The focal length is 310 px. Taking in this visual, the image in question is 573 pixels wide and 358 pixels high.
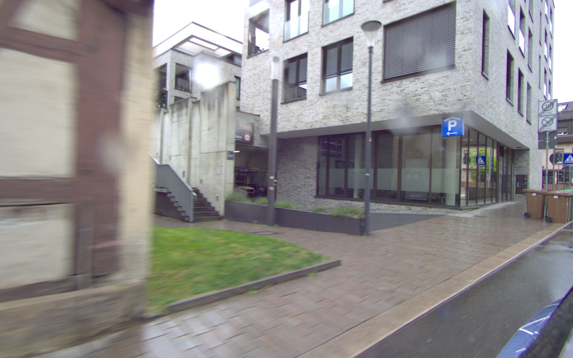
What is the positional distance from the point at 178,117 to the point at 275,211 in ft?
28.4

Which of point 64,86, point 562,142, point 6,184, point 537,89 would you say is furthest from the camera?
point 562,142

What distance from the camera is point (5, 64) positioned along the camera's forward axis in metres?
2.34

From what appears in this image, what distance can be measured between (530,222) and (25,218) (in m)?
13.0

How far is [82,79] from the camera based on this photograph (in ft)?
8.85

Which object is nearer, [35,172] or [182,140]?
[35,172]

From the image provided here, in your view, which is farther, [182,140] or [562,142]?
[562,142]

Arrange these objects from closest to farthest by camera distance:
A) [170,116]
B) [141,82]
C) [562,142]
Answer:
[141,82] → [170,116] → [562,142]

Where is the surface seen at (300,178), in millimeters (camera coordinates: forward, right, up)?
(19029, 818, 41)

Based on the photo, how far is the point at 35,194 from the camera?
2.49 metres

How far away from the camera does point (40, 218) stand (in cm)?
250

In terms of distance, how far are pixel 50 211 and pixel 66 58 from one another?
1.26m

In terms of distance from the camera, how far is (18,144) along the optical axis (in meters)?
2.42

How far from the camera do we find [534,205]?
1217 cm

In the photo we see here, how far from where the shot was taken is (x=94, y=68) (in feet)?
8.95

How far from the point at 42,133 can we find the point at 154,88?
1.05 meters

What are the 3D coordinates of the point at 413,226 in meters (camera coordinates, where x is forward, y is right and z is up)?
(8.98, 3.58, -1.30)

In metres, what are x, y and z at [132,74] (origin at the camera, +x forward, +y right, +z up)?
(3.00, -1.50, 0.99)

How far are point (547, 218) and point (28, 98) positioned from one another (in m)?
15.0

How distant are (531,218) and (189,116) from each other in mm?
14635

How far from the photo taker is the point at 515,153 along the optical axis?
21.0 metres

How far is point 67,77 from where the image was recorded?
2.63 metres
